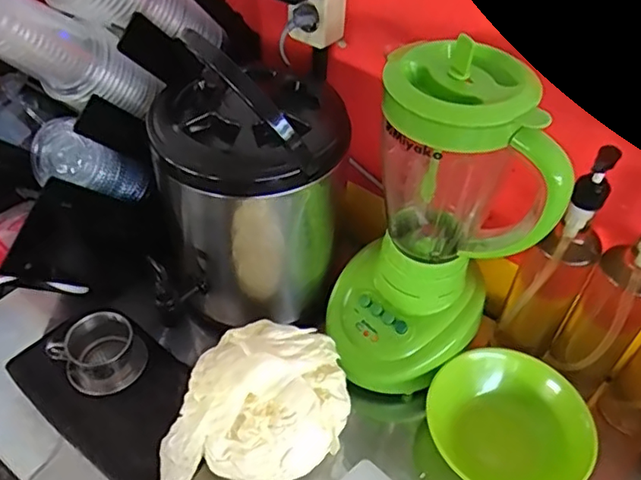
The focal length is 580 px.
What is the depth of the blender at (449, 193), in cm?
59.6
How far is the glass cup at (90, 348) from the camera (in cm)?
67.8
